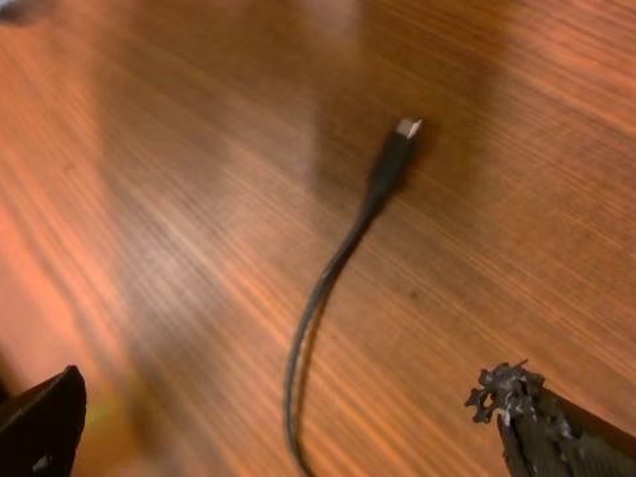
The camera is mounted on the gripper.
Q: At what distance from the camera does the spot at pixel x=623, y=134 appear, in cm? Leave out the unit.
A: 14.5
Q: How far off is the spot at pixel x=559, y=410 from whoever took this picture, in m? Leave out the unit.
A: 0.077
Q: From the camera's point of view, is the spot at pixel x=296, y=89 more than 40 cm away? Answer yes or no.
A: no
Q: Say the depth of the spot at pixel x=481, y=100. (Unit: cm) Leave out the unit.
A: 16.2
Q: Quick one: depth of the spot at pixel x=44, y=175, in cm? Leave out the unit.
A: 28.2
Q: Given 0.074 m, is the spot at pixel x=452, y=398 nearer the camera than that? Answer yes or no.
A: no
